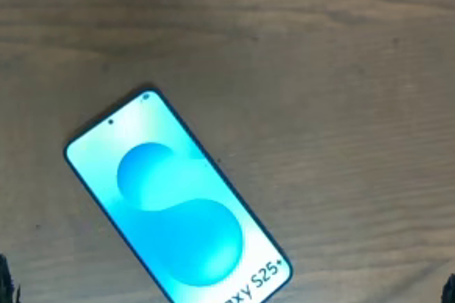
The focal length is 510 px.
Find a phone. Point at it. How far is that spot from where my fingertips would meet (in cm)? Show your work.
Where the fingertips would meet: pixel (222, 298), depth ≈ 9.5 cm
Phone: pixel (211, 256), depth ≈ 31.9 cm
Forward = object depth − fingertip depth = 31.9 − 9.5 = 22.4 cm
Right of the fingertips ≈ -0.9 cm
Down from the fingertips ≈ 5.3 cm
Distance = √(forward² + right² + down²) = √(22.4² + (-0.9)² + 5.3²) = 23.0 cm
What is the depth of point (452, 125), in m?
0.376
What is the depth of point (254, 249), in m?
0.326
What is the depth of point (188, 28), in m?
0.363
